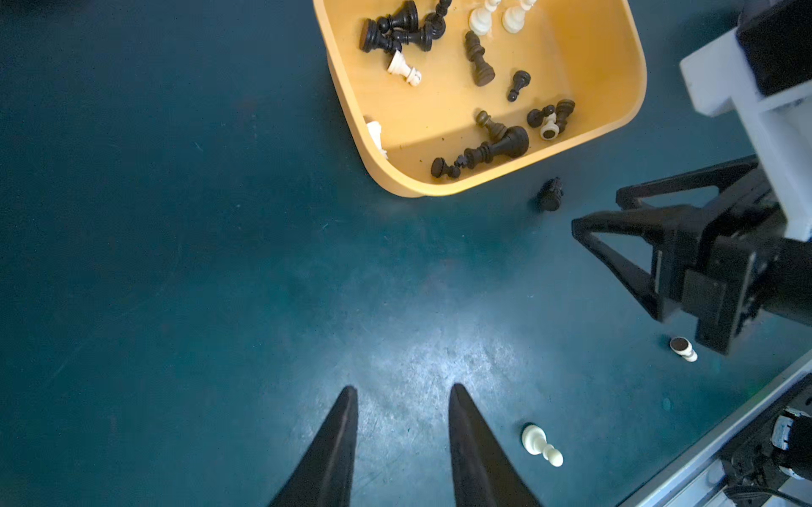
If the gripper's shell got scuffed by the small cream-white plastic pawn near column 480, row 22, which side, left or right in the camera's view, would the scuff least likely be on? -> left
Is it true that the part of the shallow yellow-orange plastic tub near column 576, row 48 is anywhere but the left half of the image? -> yes
